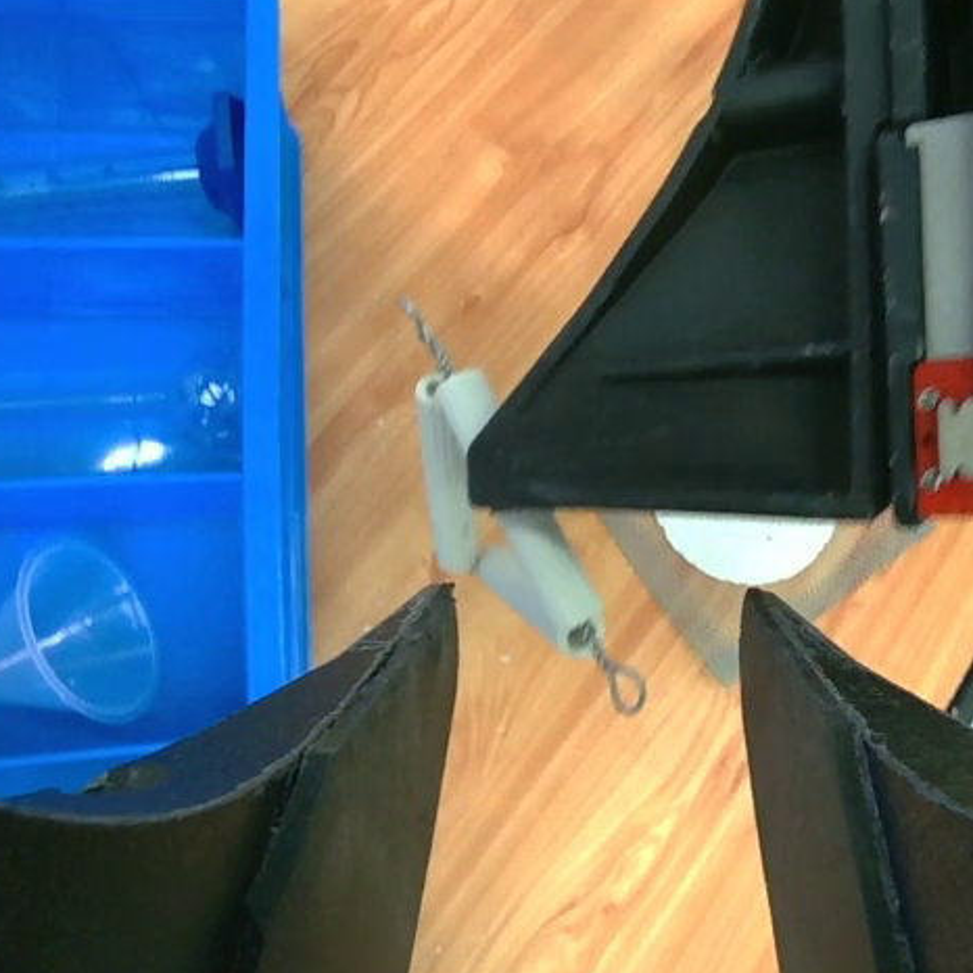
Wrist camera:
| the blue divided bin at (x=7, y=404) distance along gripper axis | 0.158 meters |
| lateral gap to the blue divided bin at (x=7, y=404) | 0.223 meters left |
